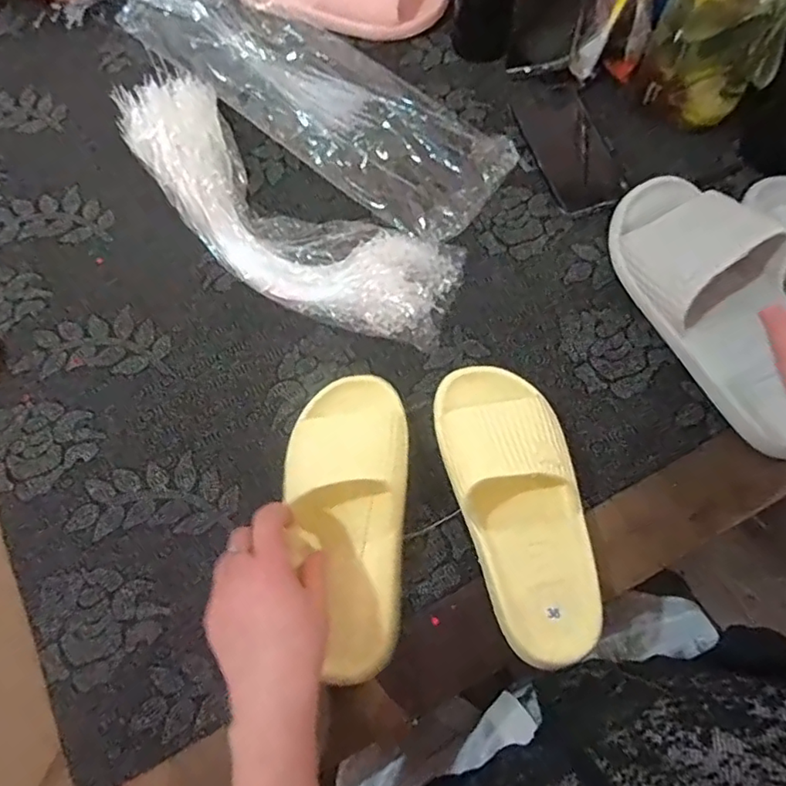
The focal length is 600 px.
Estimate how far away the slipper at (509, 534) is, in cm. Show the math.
Edge pixels: (474, 365), (573, 664)
Real size parallel to the image plane ≈ 25.2 cm
Size in the image = √((573 - 474)² + (664 - 365)²) = 315 px
Depth = focal length × real size / size in the image = 600 × 25.2 / 315 = 48.0 cm
